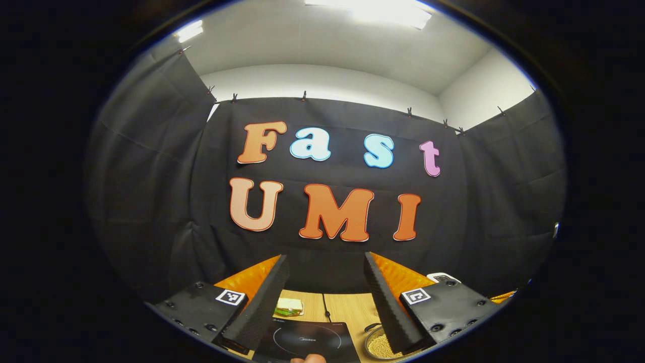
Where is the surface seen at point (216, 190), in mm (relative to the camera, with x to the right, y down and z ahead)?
(-579, 44, 755)

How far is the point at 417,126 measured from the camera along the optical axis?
2.823 ft

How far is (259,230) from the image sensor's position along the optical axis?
2.412ft

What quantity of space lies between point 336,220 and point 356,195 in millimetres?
161

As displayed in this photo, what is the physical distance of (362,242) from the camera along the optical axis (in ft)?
2.413

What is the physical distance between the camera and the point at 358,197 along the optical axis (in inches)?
29.43

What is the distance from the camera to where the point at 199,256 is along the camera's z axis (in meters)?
0.638

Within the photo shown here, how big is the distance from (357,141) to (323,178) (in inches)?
11.39

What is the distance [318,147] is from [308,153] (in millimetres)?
58

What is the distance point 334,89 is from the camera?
1.456 metres

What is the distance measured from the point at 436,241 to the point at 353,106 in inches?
41.01

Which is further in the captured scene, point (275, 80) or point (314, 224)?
point (275, 80)

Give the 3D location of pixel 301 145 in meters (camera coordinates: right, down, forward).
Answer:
(-0.103, -0.219, 0.785)

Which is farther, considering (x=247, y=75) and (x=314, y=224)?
(x=247, y=75)

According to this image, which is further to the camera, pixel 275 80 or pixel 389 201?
pixel 275 80

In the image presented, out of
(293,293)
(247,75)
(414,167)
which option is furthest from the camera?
(247,75)

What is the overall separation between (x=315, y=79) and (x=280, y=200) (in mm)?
1582

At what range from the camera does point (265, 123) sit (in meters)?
0.800

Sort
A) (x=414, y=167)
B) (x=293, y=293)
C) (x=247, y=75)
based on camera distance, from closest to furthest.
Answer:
(x=293, y=293) < (x=414, y=167) < (x=247, y=75)

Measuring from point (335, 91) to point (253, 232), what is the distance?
5.404ft

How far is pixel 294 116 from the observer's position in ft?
2.709

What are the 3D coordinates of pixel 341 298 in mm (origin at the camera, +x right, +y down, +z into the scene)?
(105, 672, 629)

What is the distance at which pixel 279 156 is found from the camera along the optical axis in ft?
2.542
